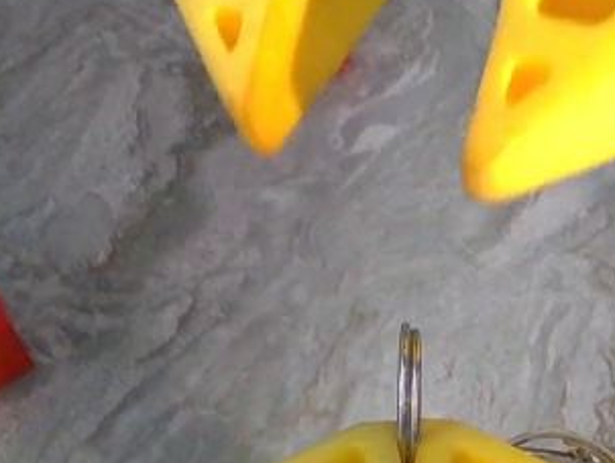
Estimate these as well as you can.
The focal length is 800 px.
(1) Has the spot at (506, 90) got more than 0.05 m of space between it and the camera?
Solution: Yep.
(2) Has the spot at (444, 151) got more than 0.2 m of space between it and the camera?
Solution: Yep.
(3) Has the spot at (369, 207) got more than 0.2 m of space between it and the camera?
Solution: Yep.
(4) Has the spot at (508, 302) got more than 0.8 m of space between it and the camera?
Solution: Nope.
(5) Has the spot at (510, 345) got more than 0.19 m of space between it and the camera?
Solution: Yep.
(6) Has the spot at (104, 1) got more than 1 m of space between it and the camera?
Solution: Nope.
